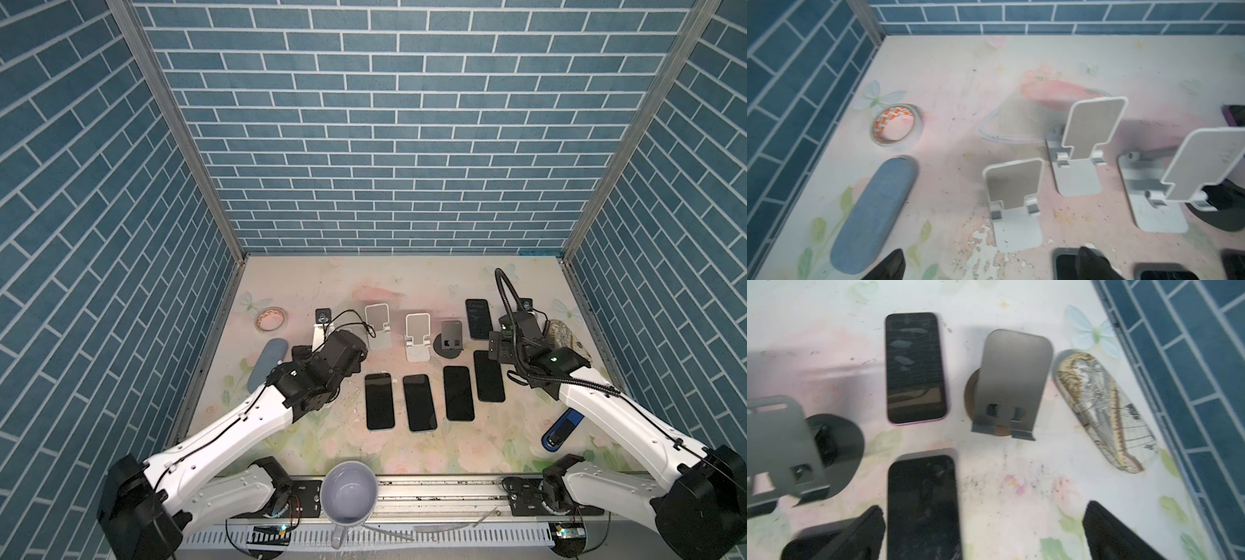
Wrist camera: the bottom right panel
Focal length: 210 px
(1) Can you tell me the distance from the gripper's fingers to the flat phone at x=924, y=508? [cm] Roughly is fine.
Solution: 14 cm
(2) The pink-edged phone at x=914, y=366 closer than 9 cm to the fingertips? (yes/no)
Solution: No
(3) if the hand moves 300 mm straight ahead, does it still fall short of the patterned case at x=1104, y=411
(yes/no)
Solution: No
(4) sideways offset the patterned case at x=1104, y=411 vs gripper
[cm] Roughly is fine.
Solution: 16 cm to the right
